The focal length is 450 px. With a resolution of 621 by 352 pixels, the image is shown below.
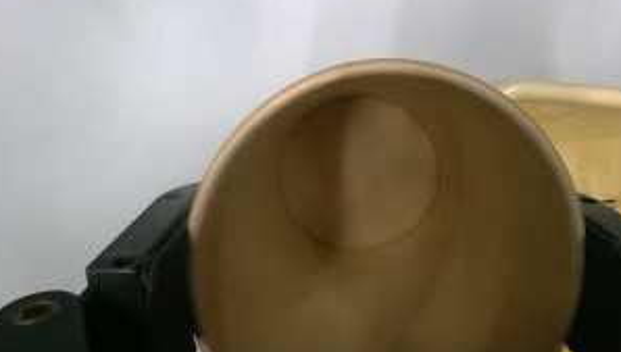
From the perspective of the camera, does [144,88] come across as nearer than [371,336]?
No

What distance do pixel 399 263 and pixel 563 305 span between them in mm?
74

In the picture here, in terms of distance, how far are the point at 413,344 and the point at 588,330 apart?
42 mm

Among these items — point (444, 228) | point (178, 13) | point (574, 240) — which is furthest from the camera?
point (178, 13)

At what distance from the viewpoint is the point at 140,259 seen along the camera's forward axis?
0.069 metres

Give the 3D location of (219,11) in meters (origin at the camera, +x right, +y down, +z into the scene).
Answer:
(-0.062, -0.114, 0.319)

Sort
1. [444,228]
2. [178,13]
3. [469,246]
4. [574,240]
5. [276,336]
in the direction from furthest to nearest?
[178,13] > [444,228] > [469,246] > [276,336] > [574,240]

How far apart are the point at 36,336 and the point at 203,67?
0.925 ft

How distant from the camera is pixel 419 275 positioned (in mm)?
138

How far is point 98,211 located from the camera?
1.091 ft

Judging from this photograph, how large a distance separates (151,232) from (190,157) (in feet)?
0.858

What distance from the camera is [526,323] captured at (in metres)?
0.087

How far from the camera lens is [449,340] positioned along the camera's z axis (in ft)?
0.341

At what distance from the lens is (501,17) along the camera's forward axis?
0.326 metres

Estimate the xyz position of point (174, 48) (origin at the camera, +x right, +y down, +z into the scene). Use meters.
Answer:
(-0.094, -0.088, 0.321)

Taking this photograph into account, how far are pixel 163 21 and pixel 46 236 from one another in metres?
0.176

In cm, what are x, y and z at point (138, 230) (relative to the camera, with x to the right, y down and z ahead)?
(-3.0, 0.9, 7.9)

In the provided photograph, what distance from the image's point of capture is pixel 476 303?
0.347ft

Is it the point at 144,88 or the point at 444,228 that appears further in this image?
the point at 144,88

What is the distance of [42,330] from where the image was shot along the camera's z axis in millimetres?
62

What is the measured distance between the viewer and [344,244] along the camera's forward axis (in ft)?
0.541

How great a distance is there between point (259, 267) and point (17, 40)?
11.74 inches

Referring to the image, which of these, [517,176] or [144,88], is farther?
[144,88]
